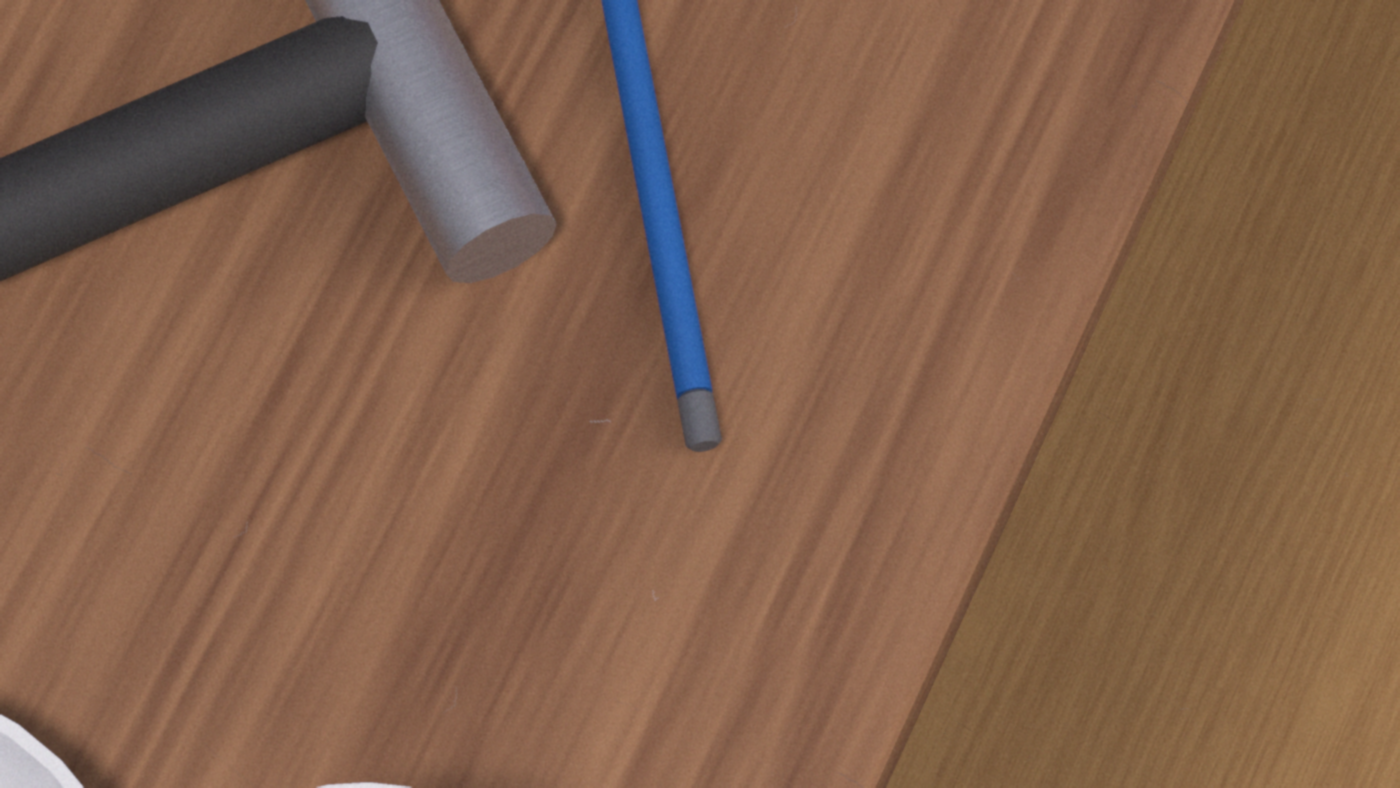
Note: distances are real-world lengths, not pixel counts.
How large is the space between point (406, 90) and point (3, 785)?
0.178m

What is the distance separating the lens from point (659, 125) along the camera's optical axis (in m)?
1.006

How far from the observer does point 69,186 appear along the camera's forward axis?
3.212 feet

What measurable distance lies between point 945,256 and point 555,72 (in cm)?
9.9

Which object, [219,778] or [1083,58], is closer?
[219,778]

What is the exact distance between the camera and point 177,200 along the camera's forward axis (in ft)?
3.255

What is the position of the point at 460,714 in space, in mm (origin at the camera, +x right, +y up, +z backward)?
(-51, -69, -960)

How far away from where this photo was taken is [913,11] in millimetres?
1024

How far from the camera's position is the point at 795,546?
0.974 meters

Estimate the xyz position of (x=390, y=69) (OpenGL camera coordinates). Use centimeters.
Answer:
(-6.8, 7.2, -98.9)

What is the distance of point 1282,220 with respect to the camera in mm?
1999

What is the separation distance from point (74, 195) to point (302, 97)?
55mm

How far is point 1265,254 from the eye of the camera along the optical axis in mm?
1992

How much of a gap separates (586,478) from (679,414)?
0.083 feet

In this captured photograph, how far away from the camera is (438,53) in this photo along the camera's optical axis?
99.1cm

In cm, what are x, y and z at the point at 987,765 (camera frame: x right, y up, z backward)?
(12.2, -15.8, -190.2)

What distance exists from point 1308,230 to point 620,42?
1027 mm

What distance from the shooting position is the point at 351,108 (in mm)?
994

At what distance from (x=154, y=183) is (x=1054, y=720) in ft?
3.221
